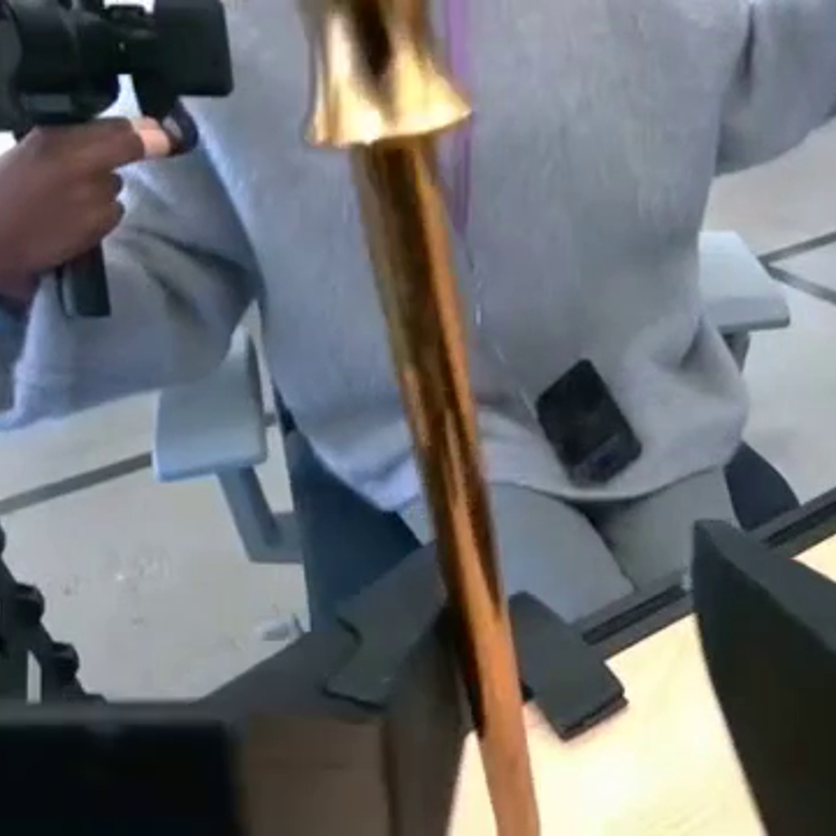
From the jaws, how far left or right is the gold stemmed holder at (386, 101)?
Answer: left 20 millimetres
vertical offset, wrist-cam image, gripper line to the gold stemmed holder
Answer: up 59 millimetres
